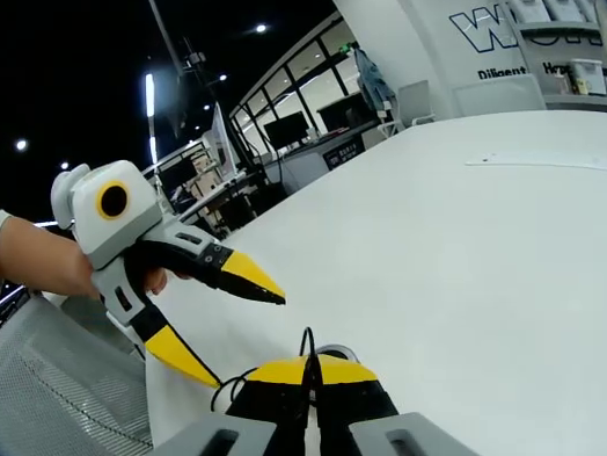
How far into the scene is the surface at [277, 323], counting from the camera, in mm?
225 mm.

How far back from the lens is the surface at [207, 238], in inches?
7.1 in.

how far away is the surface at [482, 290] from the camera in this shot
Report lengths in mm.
144 mm.

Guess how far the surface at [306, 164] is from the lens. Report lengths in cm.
226.2 cm.

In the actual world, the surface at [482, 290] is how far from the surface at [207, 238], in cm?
21.4 cm.

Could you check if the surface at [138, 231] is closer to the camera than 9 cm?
No.

